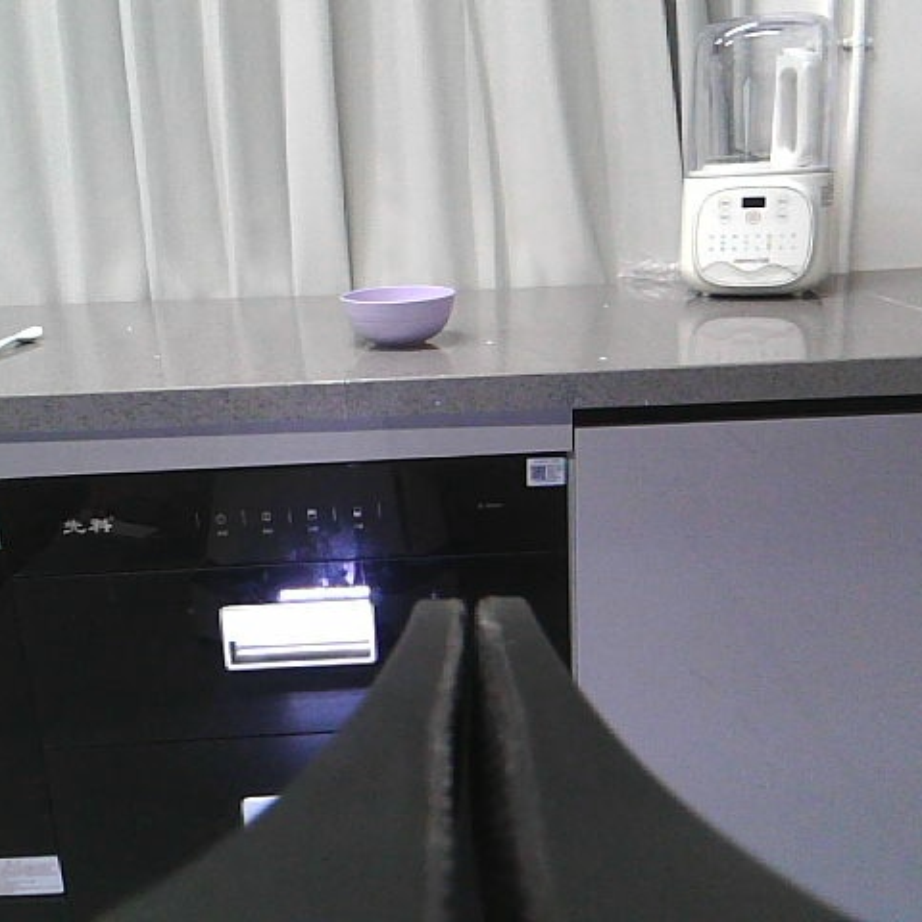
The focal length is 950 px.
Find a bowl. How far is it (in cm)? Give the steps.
Position in the image: (400, 315)
Opposite edges: (348, 315), (448, 315)
Apparent span = 448 - 348 = 100 px
Real span: about 11.2 cm
Distance from the camera = focal length * real span / apparent span = 950 * 11.2 / 100 = 106.4 cm
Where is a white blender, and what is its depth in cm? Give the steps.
Position in the image: (757, 173)
Opposite edges: (684, 151), (828, 156)
Apparent span = sqrt((828 - 684)^2 + (156 - 151)^2) = 144 px
Real span: about 19.0 cm
Distance from the camera = focal length * real span / apparent span = 950 * 19.0 / 144 = 125.3 cm
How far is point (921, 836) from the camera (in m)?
1.123
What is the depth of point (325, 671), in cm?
99.4
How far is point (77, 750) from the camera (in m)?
1.055
